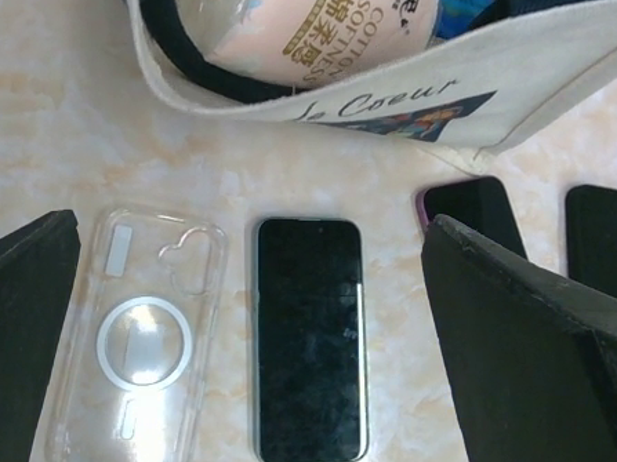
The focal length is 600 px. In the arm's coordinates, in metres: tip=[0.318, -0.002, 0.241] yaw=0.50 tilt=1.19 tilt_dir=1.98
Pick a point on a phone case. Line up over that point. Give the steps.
Phone case: at (142, 324)
Spot straight below the gripper: (158, 296)
Offset right in the picture ≈ -0.008 m
Offset up in the picture ≈ -0.016 m
Picture right, in the arm's axes = (cos(yaw), sin(yaw)) = (cos(0.50), sin(0.50)) = (0.878, 0.479)
Picture up, in the arm's axes = (-sin(yaw), cos(yaw)) = (-0.479, 0.878)
Move = offset right × picture right + offset up × picture up = -0.008 × (0.878, 0.479) + (-0.016) × (-0.479, 0.878) = (0.001, -0.018) m
New position = tip + move = (0.318, -0.002) + (0.001, -0.018) = (0.319, -0.020) m
Length of the move = √(0.001² + (-0.018)²) = 0.018 m
Already lined up (within 0.02 m)? 0.018 < 0.02, so yes
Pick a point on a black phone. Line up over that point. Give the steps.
Black phone: at (309, 298)
Spot straight below the gripper: (158, 296)
Offset right in the picture ≈ 0.094 m
Offset up in the picture ≈ 0.000 m
Picture right, in the arm's axes = (cos(yaw), sin(yaw)) = (cos(0.50), sin(0.50)) = (0.878, 0.479)
Picture up, in the arm's axes = (-sin(yaw), cos(yaw)) = (-0.479, 0.878)
Move = offset right × picture right + offset up × picture up = 0.094 × (0.878, 0.479) + 0.000 × (-0.479, 0.878) = (0.083, 0.045) m
New position = tip + move = (0.318, -0.002) + (0.083, 0.045) = (0.401, 0.043) m
Length of the move = √(0.083² + 0.045²) = 0.094 m
Already lined up (within 0.02 m)? 0.094 ≥ 0.02, so no
